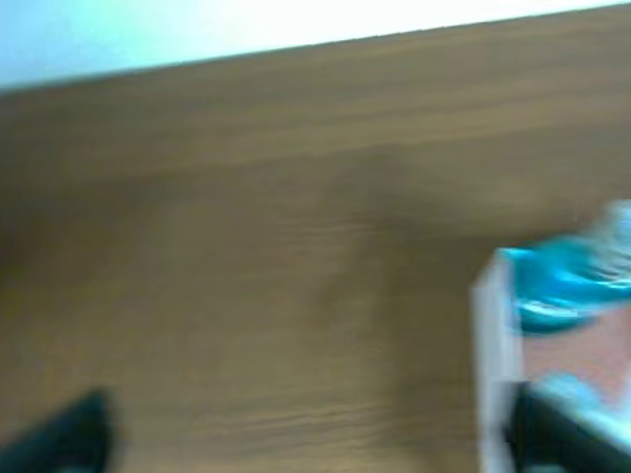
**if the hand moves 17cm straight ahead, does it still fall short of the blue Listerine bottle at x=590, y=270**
no

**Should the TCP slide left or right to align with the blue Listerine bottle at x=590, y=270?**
right

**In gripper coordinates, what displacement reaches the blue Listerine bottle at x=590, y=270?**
right by 14.2cm, down by 3.7cm and forward by 12.9cm

